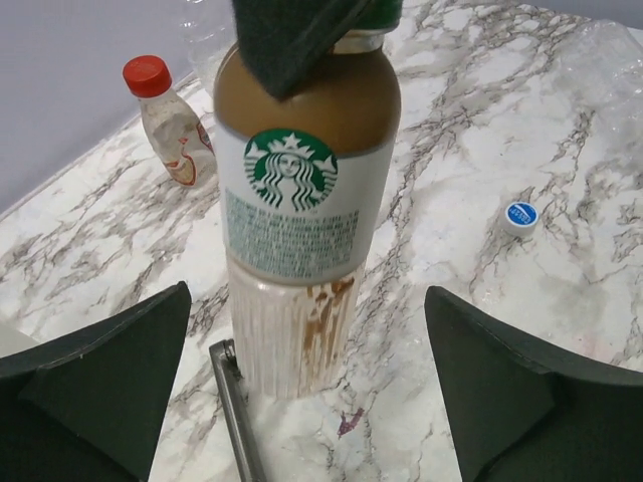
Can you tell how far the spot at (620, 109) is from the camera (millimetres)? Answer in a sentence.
The scene depth at the spot at (620, 109) is 427 millimetres.
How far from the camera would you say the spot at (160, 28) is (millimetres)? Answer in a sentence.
The camera sees the spot at (160, 28) at a depth of 560 millimetres.
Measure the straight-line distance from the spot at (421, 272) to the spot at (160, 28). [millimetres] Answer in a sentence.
The real-world distance between the spot at (421, 272) and the spot at (160, 28) is approximately 508 millimetres.
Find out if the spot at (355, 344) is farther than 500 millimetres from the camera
no
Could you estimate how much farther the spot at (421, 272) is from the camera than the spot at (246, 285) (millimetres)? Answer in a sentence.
The extra depth of the spot at (421, 272) over the spot at (246, 285) is 227 millimetres.
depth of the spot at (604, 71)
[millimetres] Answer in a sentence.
The camera is separated from the spot at (604, 71) by 462 millimetres.
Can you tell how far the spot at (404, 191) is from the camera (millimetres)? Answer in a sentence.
The spot at (404, 191) has a depth from the camera of 419 millimetres.
